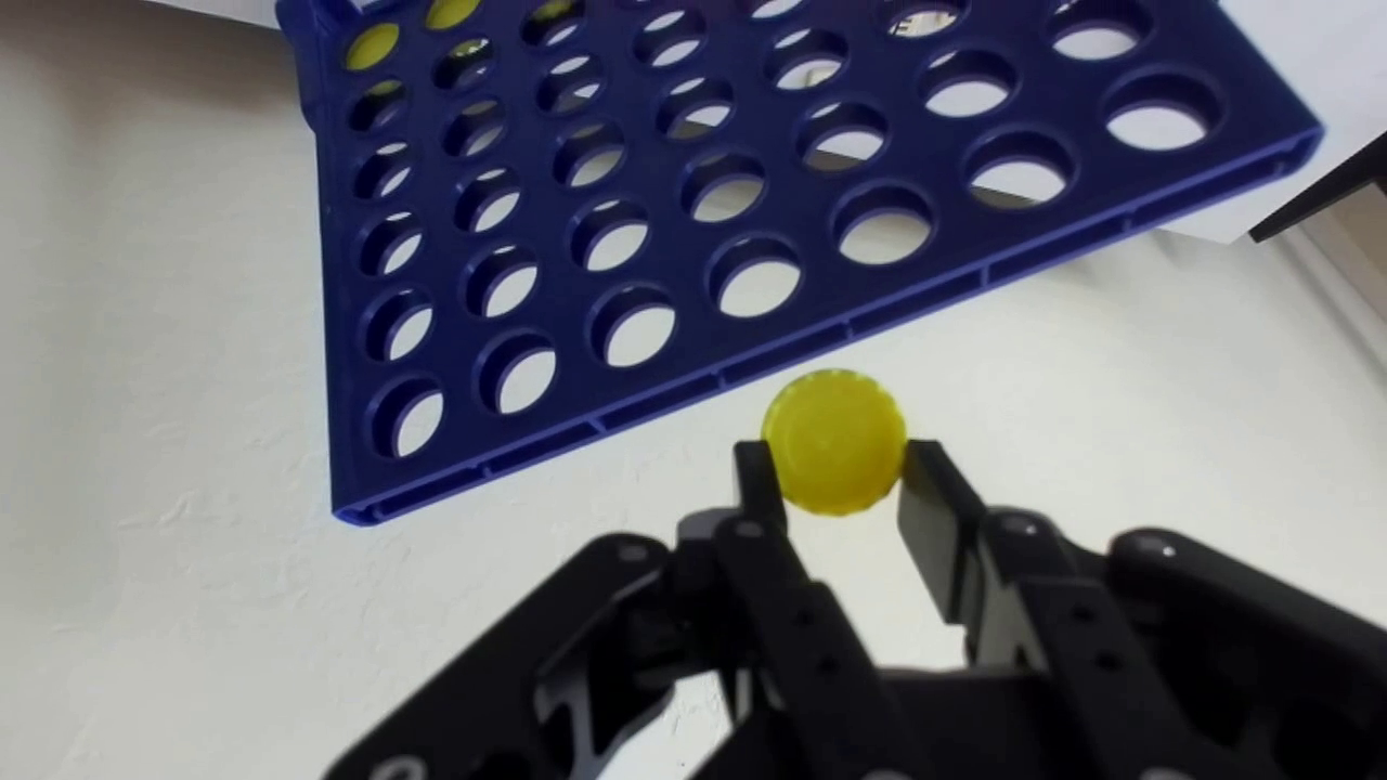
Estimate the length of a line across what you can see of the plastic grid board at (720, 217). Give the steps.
True span: about 26.9 cm
Opposite edges: (323, 262), (1312, 151)
Span in pixels = sqrt((1312 - 323)^2 + (262 - 151)^2) = 995 px
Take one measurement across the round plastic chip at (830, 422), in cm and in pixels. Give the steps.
True span: about 3.0 cm
Opposite edges: (812, 372), (862, 509)
Span in pixels = sqrt((862 - 812)^2 + (509 - 372)^2) = 146 px
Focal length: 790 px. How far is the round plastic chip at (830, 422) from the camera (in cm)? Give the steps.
Depth = focal length * true span / span in pixels = 790 * 3.0 / 146 = 16.2 cm
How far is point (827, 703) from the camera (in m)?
0.08
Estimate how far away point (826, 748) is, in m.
0.07
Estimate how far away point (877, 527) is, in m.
0.46
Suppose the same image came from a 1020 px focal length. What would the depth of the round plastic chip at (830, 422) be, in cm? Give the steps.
Depth = focal length * true span / span in pixels = 1020 * 3.0 / 146 = 21.0 cm
